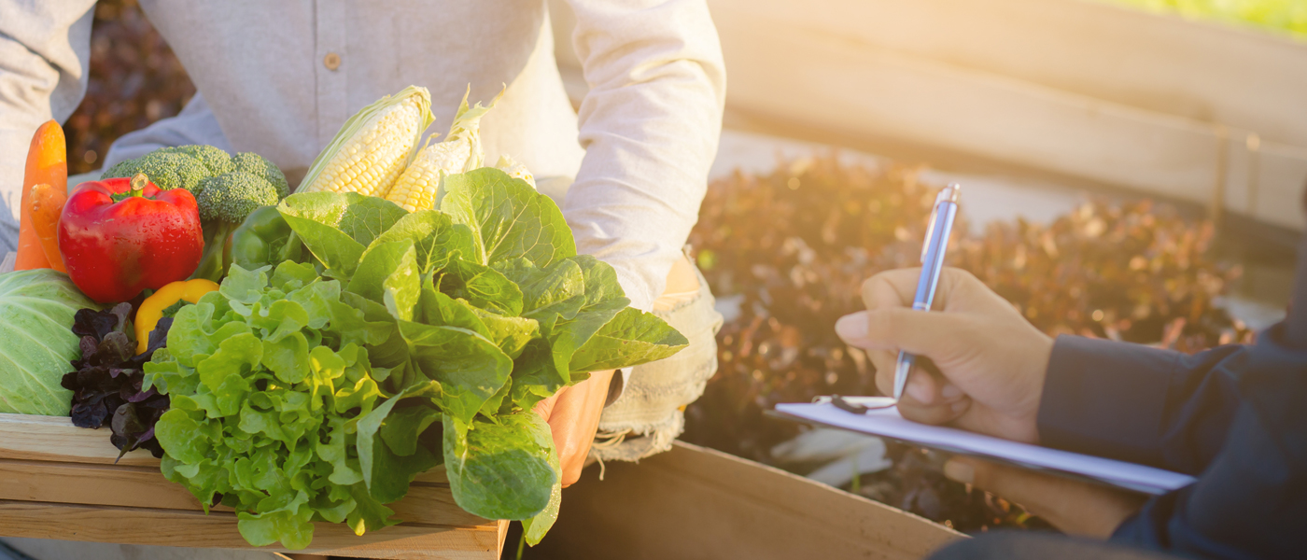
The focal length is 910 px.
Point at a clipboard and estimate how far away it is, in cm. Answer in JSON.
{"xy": [990, 449], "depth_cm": 50.7}
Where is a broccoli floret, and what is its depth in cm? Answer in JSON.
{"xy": [212, 190], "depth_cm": 53.3}
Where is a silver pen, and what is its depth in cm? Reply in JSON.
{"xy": [928, 269], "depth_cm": 62.2}
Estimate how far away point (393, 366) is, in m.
0.43
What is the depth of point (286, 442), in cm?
40.7
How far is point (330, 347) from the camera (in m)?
0.41
